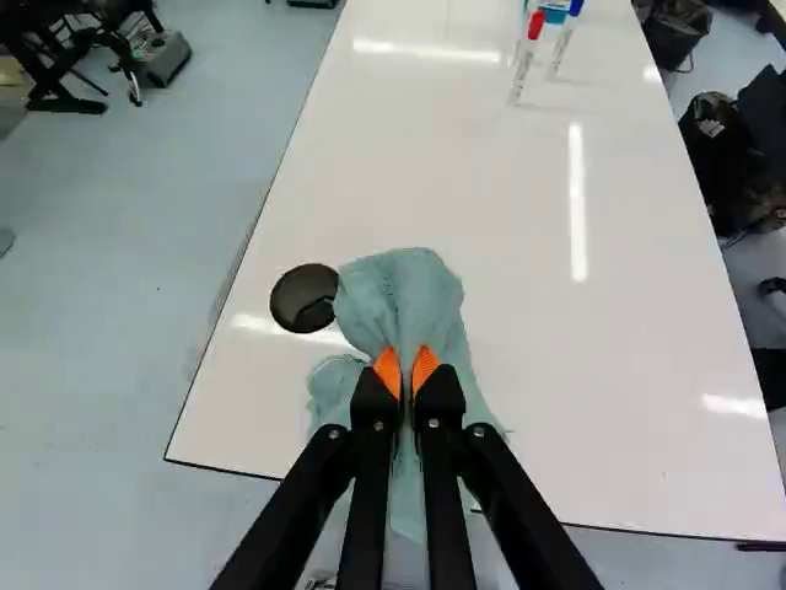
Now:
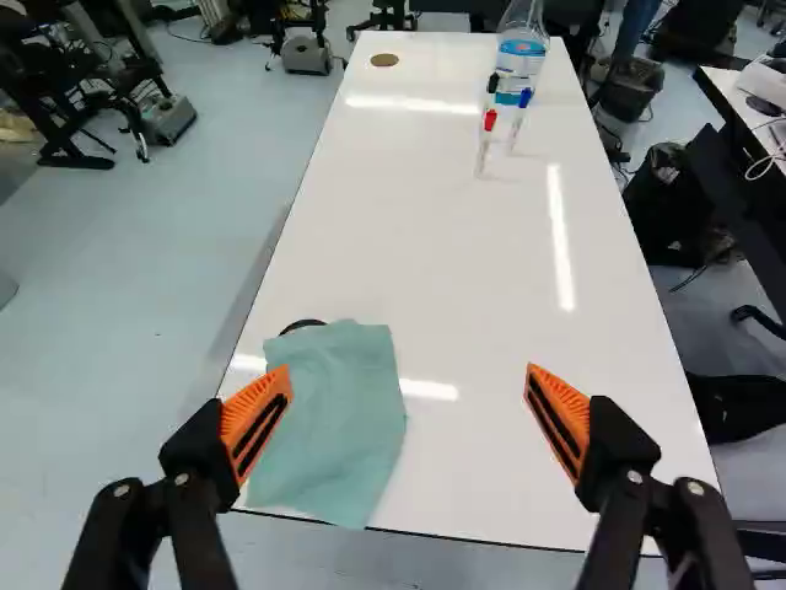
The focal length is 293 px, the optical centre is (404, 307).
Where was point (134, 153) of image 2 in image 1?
[126, 95]
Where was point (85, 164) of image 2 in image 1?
[76, 107]
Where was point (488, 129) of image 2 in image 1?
[532, 38]
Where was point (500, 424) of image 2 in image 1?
[533, 388]
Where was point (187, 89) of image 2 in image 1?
[180, 23]
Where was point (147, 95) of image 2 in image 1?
[139, 31]
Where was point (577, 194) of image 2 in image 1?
[630, 129]
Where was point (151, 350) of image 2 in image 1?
[153, 305]
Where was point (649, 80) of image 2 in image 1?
[695, 21]
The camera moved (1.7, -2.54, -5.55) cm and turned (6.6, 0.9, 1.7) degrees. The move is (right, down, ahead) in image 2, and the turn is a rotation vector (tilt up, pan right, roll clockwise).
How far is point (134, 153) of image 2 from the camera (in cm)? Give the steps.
Same point in image 1: (126, 95)
Lens distortion: too large to triangulate
Depth ~ 188.6 cm
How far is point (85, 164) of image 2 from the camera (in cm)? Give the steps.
Same point in image 1: (76, 107)
Lens distortion: too large to triangulate
Depth ~ 182.1 cm
